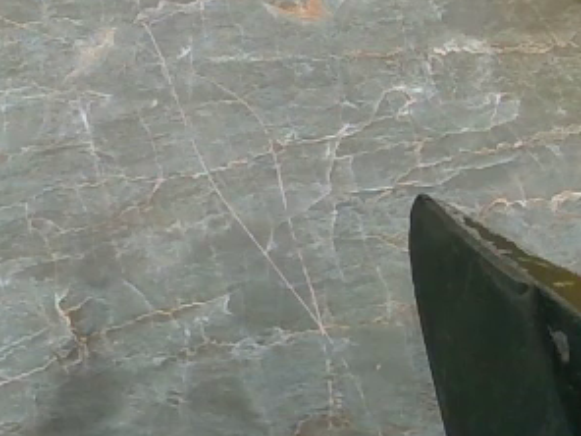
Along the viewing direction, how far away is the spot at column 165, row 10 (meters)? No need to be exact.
About 0.27 meters.
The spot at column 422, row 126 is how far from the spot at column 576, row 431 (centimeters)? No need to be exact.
About 17 centimeters.
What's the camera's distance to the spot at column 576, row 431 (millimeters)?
About 94 millimeters.
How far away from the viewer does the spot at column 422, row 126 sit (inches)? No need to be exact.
About 10 inches.
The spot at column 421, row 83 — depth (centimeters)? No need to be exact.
About 27 centimeters.
